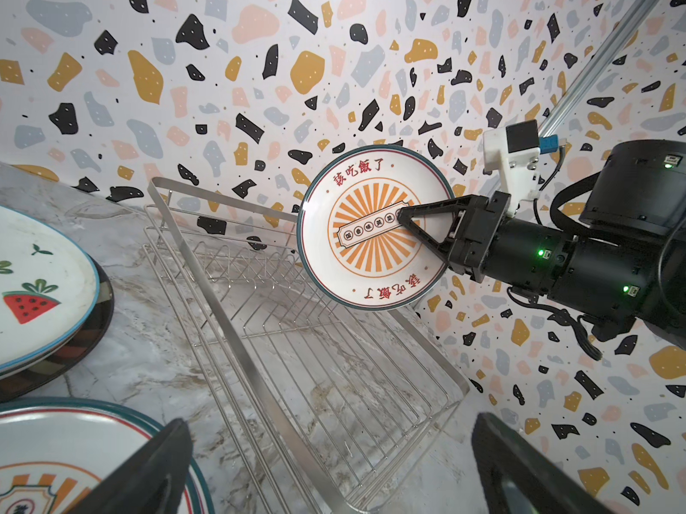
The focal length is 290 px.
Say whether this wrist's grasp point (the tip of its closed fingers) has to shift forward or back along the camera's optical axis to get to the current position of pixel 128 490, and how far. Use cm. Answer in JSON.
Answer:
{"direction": "back", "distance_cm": 3.0}

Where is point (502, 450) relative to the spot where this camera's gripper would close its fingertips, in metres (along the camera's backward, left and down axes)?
(0.014, -0.048, -0.006)

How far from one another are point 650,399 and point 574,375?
115 mm

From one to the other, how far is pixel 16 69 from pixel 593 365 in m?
1.100

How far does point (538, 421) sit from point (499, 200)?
65.6 centimetres

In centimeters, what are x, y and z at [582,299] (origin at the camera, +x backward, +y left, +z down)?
(-24.0, -19.3, 3.3)

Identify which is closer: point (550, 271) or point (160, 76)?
point (550, 271)

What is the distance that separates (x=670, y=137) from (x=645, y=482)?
26.07 inches

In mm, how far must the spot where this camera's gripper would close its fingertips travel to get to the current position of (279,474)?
235

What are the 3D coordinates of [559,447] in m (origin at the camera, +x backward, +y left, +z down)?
(-0.630, -0.471, 0.390)

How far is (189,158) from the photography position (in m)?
0.508

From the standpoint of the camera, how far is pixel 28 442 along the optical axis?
0.167 meters

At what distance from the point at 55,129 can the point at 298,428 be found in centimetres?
52.5

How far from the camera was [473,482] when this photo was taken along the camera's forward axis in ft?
1.396

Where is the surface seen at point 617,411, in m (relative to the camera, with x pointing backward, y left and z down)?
(-0.591, -0.553, 0.292)

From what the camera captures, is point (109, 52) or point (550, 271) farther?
point (109, 52)

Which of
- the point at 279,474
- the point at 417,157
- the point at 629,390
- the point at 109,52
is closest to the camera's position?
the point at 279,474

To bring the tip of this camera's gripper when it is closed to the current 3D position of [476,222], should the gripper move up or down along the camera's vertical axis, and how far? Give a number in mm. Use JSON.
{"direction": "up", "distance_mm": 83}

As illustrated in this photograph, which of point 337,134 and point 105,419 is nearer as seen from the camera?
point 105,419

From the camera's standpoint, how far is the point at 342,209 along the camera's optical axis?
0.349 m

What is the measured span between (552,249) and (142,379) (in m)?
0.386

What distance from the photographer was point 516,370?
0.732 meters

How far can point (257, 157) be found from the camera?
558 millimetres

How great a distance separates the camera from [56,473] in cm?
16.7

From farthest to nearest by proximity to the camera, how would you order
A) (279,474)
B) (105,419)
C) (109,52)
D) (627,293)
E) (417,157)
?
(109,52), (417,157), (279,474), (627,293), (105,419)

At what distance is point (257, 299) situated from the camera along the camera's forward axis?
0.471 metres

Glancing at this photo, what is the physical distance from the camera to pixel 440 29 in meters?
0.584
